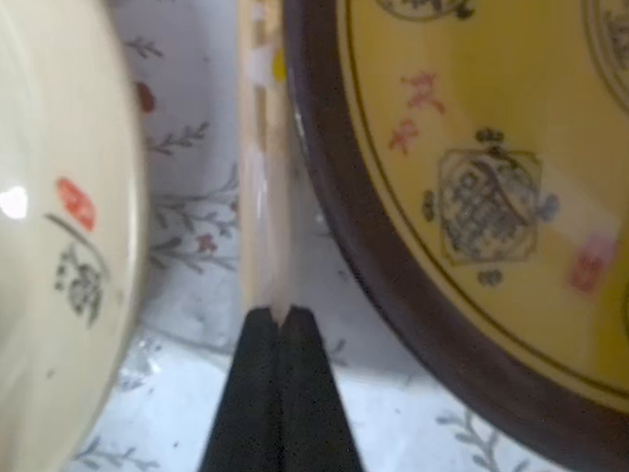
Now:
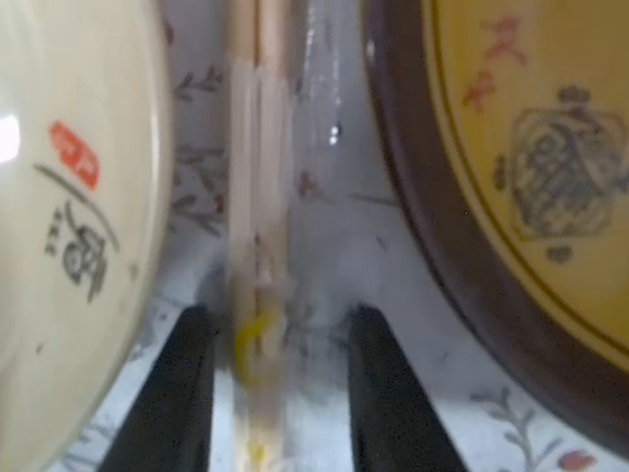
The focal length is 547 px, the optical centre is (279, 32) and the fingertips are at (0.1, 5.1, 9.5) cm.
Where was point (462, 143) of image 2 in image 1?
[389, 180]
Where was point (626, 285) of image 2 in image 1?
[556, 306]
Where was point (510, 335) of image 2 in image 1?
[449, 354]
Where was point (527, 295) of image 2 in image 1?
[463, 316]
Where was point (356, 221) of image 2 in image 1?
[318, 255]
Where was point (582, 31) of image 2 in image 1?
[491, 81]
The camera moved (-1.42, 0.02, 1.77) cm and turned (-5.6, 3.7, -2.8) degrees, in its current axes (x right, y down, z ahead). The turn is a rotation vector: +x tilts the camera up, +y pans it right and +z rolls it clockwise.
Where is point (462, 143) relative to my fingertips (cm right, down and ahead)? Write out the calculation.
Same point in image 1: (389, 180)
Lens distortion: small
Corrected for the turn = (389, 180) rotated by (5.6, -3.7, 2.8) degrees = (345, 127)
Parallax in x = 345 - 462 = -117 px
Pixels from centre = 345 - 279 = 66 px
Depth = (focal length * move right - pixels from centre * move ahead) / parallax = (547 * (-1.42) - 66 * 1.77) / (-117) = (-776.74 - 116.82) / (-117) = -893.56 / (-117) = 7.6 cm
Right of the camera ≈ 2.5 cm
Down from the camera ≈ 1.4 cm
Offset = (right, down, depth) - fingertips = (2.5, 1.4, 7.6) - (0.1, 5.1, 9.5) = (2.4, -3.7, -1.9) cm
Would closing now pinch that exact spot? no
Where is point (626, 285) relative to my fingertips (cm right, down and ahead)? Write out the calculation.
Same point in image 1: (556, 306)
Lens distortion: small
Corrected for the turn = (556, 306) rotated by (5.6, -3.7, 2.8) degrees = (491, 247)
Parallax in x = 491 - 626 = -135 px
Pixels from centre = 491 - 279 = 212 px
Depth = (focal length * move right - pixels from centre * move ahead) / parallax = (547 * (-1.42) - 212 * 1.77) / (-135) = (-776.74 - 375.24) / (-135) = -1151.98 / (-135) = 8.5 cm
Right of the camera ≈ 5.4 cm
Down from the camera ≈ 3.7 cm
Offset = (right, down, depth) - fingertips = (5.4, 3.7, 8.5) - (0.1, 5.1, 9.5) = (5.3, -1.4, -1.0) cm
Would closing now pinch that exact spot? no
